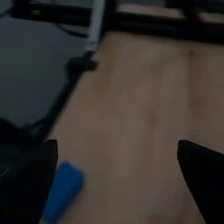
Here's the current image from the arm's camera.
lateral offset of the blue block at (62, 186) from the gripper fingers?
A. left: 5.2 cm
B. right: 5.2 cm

A. left: 5.2 cm

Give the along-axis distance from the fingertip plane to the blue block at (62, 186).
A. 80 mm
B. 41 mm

A. 80 mm

